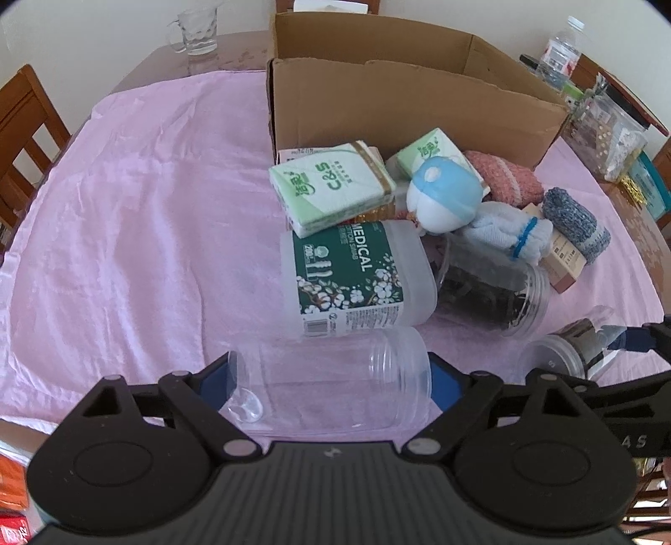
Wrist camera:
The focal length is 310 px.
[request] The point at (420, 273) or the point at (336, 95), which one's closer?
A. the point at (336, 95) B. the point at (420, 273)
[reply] B.
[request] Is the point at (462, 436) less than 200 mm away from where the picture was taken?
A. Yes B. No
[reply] A.
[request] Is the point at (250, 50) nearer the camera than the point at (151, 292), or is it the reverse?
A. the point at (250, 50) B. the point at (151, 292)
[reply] B.
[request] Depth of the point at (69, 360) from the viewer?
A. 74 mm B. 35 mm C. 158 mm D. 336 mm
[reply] C.
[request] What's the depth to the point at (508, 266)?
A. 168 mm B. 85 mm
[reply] A.
